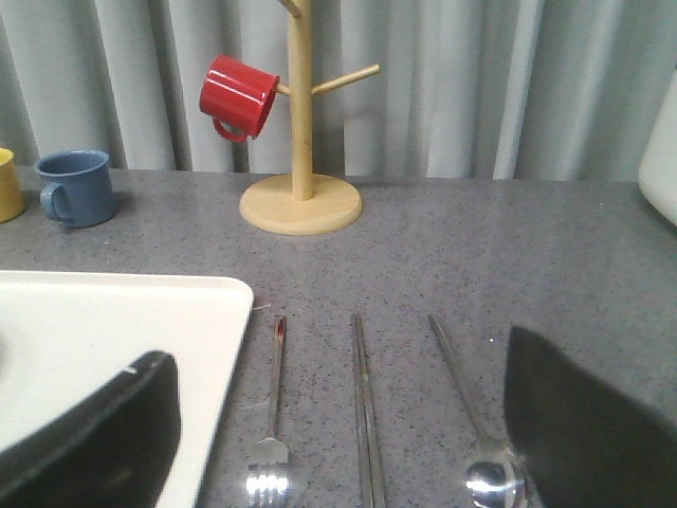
(1) Switching this landscape shot to portrait by rotating it 90 degrees to the left, is the fork @ (267, 481) above or below the spoon @ (494, 475)?
Solution: Below.
(2) If a tag for the gripper must sit beside it facing away from the spoon @ (494, 475), should it go on the gripper's right or left side?
Solution: Left.
